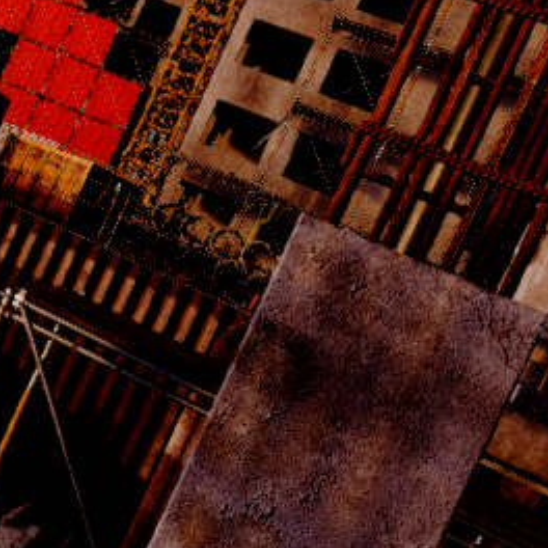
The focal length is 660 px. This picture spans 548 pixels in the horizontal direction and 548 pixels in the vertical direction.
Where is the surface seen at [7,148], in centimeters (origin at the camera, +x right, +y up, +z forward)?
(-722, 343, 1688)

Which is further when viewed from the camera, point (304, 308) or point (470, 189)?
point (470, 189)

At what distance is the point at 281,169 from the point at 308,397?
94.8 ft

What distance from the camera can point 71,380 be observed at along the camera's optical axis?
1416 cm

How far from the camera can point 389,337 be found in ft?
5.56

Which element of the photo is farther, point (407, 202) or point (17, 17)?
point (17, 17)

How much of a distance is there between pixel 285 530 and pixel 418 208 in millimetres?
5537

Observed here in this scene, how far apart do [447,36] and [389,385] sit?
3124cm

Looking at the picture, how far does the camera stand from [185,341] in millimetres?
14131

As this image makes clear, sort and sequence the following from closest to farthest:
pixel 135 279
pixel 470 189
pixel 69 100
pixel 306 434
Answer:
pixel 306 434
pixel 135 279
pixel 470 189
pixel 69 100

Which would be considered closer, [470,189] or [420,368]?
[420,368]

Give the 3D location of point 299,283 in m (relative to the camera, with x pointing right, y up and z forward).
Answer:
(0.05, -0.02, 1.70)

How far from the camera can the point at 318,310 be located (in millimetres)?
1696

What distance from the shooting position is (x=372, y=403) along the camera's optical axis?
1689mm

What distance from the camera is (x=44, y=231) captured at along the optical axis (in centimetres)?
1427

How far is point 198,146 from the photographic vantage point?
30.2 metres

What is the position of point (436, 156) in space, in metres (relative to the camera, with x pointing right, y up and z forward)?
(0.38, 0.29, 1.75)

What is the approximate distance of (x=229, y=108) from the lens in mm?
33481

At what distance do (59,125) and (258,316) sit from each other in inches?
2174

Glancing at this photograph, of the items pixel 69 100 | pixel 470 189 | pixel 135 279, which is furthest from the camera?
pixel 69 100

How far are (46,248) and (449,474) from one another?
13749 mm

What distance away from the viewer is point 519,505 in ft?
19.9

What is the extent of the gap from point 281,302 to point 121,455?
44.0 feet
